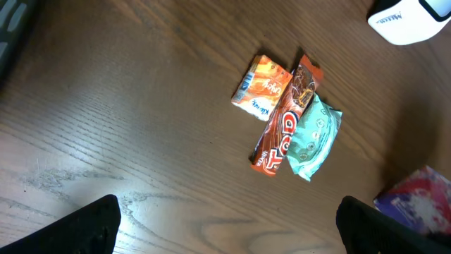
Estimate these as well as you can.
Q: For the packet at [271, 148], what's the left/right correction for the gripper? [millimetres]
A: right: 65 mm
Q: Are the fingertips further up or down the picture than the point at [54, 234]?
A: up
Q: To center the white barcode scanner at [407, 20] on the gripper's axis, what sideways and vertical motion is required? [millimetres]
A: right: 250 mm; up: 67 mm
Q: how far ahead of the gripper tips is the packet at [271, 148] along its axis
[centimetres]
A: 22 cm
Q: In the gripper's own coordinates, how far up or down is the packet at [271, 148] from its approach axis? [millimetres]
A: down: 101 mm
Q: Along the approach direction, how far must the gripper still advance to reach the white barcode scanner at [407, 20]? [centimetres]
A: 28 cm
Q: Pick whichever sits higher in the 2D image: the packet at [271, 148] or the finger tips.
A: the packet at [271, 148]
